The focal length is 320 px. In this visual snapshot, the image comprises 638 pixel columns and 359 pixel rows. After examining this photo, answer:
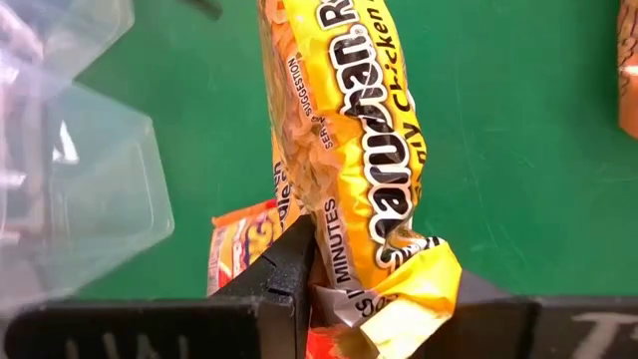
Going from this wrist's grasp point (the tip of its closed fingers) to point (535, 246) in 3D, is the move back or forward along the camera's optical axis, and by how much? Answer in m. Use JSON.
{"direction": "forward", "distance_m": 0.076}

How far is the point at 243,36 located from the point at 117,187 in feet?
0.606

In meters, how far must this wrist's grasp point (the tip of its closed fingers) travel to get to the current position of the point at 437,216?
0.123

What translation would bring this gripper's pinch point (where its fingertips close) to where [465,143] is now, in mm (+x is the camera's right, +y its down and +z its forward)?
(86, -42, 102)

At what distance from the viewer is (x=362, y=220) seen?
7.3cm

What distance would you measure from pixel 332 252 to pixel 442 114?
0.176 meters

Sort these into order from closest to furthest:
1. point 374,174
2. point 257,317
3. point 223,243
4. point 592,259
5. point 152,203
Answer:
point 257,317, point 374,174, point 592,259, point 223,243, point 152,203

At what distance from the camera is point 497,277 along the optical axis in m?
0.191

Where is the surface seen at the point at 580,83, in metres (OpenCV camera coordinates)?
(0.154, -0.056, 0.187)

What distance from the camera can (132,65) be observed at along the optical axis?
0.400 meters

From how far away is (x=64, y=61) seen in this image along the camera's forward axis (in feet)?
1.455

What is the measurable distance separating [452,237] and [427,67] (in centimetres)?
12.0

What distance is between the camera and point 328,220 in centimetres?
7.9

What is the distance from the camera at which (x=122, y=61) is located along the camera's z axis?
41.0 centimetres

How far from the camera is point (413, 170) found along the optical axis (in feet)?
0.253

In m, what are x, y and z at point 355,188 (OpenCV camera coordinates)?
(0.009, 0.002, 0.073)

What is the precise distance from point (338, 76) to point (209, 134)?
0.871ft

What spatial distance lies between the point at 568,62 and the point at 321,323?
0.213 metres

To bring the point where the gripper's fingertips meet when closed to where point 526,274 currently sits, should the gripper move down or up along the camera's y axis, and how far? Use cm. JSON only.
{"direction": "down", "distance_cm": 3.6}

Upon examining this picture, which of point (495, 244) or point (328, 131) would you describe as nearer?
point (328, 131)

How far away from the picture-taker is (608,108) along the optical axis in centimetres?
17.9

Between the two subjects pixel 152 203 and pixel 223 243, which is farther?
pixel 152 203

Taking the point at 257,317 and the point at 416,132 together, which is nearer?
the point at 257,317

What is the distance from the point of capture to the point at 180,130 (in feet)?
1.115

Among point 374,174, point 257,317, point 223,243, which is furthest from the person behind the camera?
point 223,243

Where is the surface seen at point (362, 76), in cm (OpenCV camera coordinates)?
(1.1, -2.5, 7.9)

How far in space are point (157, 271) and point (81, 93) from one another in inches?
7.20
